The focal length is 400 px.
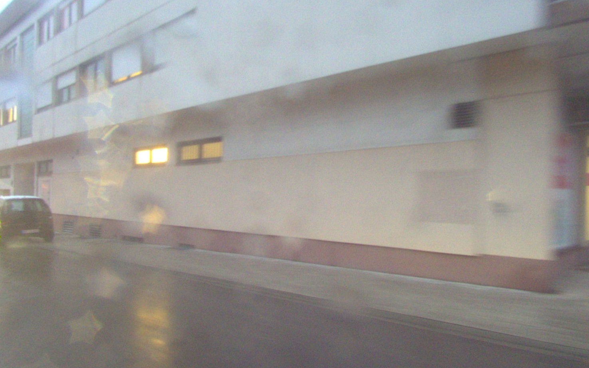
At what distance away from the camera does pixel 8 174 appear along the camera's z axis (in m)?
23.0

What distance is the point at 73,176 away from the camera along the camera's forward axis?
55.6 ft

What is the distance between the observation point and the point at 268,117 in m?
9.77

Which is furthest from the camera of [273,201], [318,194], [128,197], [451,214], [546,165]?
[128,197]

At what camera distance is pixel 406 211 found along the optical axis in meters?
7.42

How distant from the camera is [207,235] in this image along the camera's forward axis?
1106 cm

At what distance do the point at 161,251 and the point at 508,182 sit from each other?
9.06 m

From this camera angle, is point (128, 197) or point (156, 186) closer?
point (156, 186)

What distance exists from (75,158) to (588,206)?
17817mm

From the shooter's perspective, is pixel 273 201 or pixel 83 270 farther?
pixel 83 270

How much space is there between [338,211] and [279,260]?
189 cm

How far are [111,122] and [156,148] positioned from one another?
1.79 m

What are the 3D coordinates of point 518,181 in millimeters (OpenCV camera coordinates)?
(3470, -31, 6309)

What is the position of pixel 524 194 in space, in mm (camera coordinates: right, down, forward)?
(3542, 165, 6241)

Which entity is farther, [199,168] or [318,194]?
[199,168]

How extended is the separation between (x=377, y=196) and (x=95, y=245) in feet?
32.2

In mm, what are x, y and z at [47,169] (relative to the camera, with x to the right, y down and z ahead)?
(-12223, -688, 19308)

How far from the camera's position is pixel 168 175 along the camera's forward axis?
487 inches

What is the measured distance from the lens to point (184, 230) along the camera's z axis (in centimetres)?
1181

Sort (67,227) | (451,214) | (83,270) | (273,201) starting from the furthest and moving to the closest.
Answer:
(67,227) → (83,270) → (273,201) → (451,214)

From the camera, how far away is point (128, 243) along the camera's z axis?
525 inches

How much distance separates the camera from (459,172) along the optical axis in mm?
6846

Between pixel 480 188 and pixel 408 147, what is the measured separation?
1437mm
